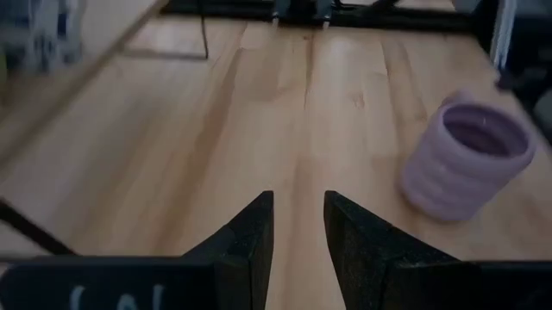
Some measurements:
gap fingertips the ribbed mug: 8 inches.
